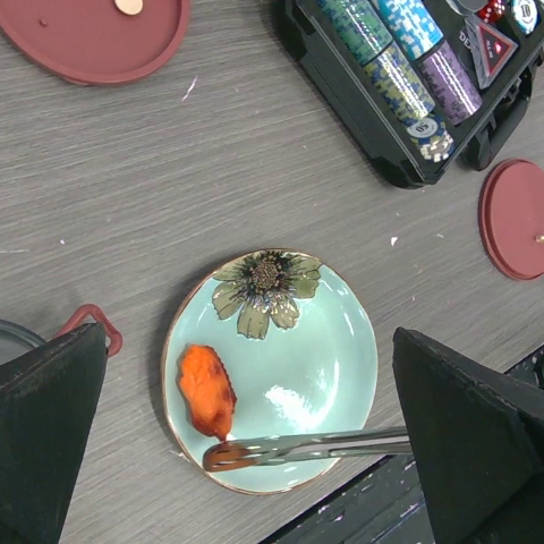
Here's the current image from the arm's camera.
To reach the red inner lid seen at (101, 45), the hand has to go left.
Relative to the gripper, the pale green flowered plate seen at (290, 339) is on the right.
The distance between the camera and the pale green flowered plate comes out to 42.5 centimeters.
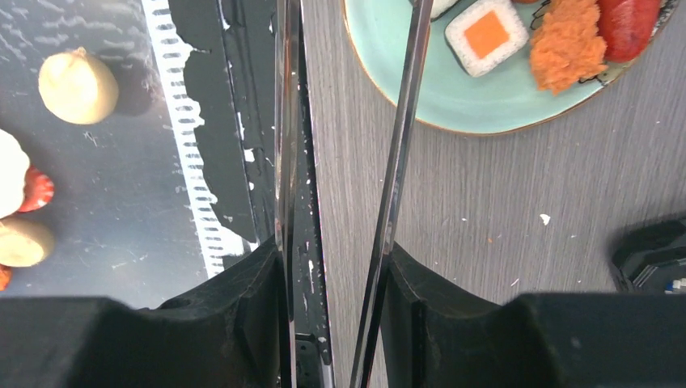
To reach the sushi roll seen at (487, 32), the hand has to go right.
Relative to the gripper, the pale green plate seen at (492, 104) is on the right.
The distance between the camera and the sushi roll seen at (487, 32) comes out to 21.6 centimeters.
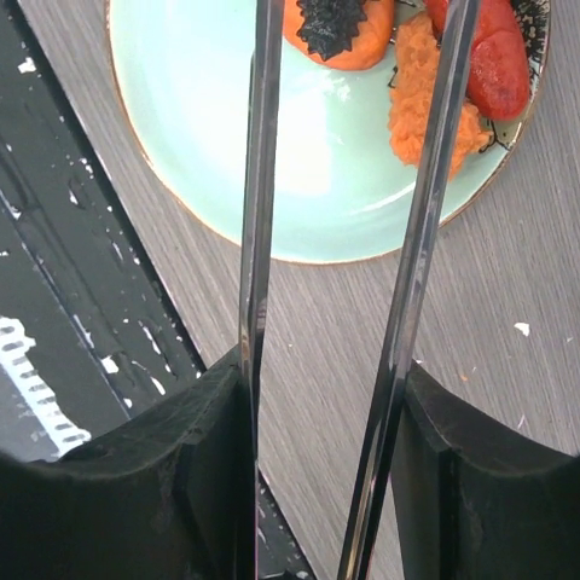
To reach the red sausage, the hand has to go right.
Relative to the gripper, the pale green plate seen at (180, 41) is on the left.
The distance between the camera and the pale green plate comes out to 24.8 centimeters.
